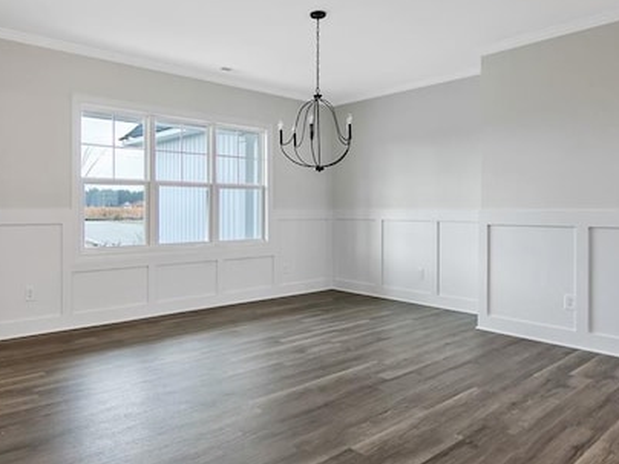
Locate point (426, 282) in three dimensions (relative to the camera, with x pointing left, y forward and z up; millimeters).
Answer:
(-1418, 6214, -620)

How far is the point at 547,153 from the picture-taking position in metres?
4.52

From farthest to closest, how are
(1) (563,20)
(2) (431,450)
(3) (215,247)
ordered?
(3) (215,247) > (1) (563,20) > (2) (431,450)

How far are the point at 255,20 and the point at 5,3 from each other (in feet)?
6.34

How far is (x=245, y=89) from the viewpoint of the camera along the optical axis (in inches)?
244

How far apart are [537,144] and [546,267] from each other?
109cm

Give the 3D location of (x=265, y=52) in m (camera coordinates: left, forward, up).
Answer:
(0.45, 4.91, 1.79)

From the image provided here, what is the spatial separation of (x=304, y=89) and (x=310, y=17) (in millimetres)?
2490

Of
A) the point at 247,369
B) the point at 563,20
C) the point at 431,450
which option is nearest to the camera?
the point at 431,450

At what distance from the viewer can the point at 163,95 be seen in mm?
5353

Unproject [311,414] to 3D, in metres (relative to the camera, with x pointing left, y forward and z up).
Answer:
(-0.01, 2.84, -1.04)

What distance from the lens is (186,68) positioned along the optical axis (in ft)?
17.8

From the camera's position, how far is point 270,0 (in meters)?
3.65

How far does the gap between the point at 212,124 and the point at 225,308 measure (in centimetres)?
222

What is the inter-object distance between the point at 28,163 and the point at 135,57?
154cm

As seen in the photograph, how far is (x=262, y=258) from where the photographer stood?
646 cm

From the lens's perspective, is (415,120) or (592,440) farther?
(415,120)

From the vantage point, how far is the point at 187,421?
106 inches

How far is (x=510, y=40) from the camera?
15.2 feet

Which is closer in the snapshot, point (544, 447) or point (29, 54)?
point (544, 447)

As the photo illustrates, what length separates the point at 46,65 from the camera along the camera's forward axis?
4.48m

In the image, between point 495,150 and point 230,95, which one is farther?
point 230,95

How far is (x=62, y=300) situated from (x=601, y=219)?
4830 millimetres
